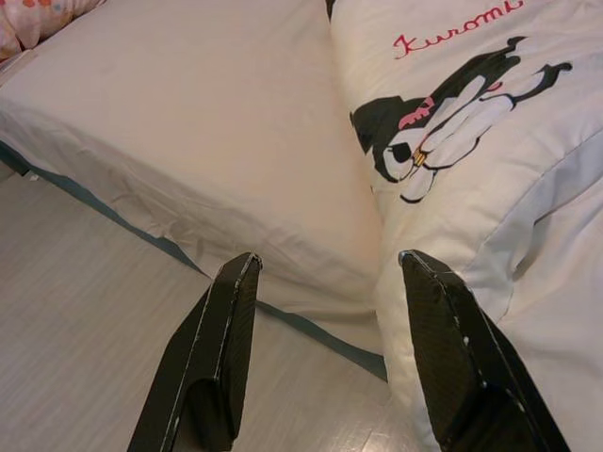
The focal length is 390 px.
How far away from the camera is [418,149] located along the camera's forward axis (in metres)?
0.323

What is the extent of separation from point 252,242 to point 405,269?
40.4 cm

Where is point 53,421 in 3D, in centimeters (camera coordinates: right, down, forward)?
(-54.7, 41.8, 84.9)

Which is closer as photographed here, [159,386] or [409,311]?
[159,386]

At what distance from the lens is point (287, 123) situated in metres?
0.539

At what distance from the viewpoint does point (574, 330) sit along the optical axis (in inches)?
8.27

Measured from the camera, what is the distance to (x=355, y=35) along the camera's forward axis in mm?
548

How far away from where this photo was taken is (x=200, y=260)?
707 mm

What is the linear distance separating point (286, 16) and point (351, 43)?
10.82 inches

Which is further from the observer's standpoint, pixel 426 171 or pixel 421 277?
pixel 426 171

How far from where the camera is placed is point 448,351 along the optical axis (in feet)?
0.269

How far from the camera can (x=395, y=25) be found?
0.502 m

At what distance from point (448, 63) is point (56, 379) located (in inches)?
40.43

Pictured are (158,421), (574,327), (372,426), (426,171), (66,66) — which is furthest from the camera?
(66,66)

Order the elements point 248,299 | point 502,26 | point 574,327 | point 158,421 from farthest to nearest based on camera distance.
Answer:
1. point 502,26
2. point 574,327
3. point 248,299
4. point 158,421

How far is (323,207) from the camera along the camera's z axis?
1.459 feet

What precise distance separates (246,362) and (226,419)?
0.056 ft

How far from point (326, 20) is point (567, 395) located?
2.249ft

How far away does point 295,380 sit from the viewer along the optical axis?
759 millimetres

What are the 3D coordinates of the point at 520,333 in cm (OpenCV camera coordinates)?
(12.8, 6.2, 23.0)

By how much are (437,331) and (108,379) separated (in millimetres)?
960

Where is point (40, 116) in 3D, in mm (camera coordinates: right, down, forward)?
(-536, -230, 785)

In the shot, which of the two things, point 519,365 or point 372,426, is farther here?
point 372,426
